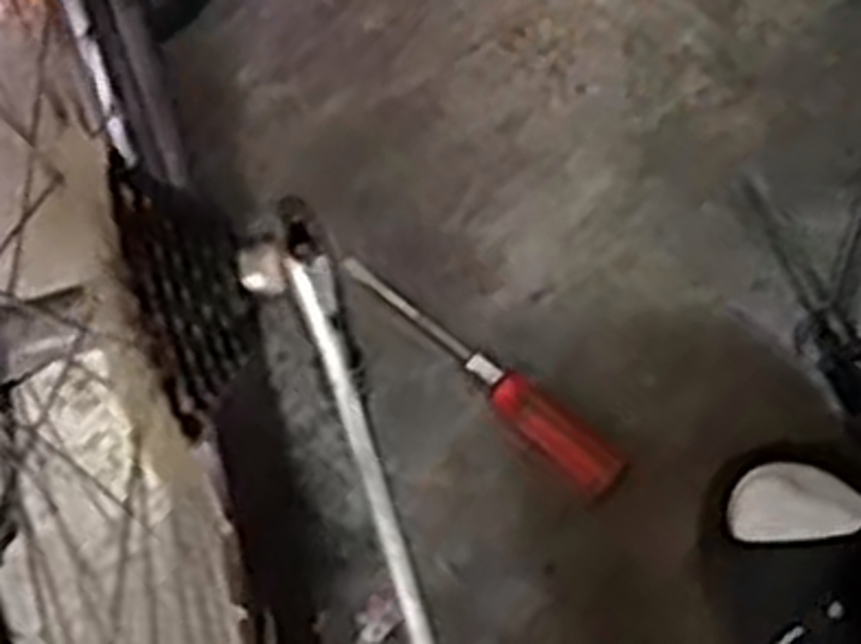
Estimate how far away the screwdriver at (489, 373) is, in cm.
87.9
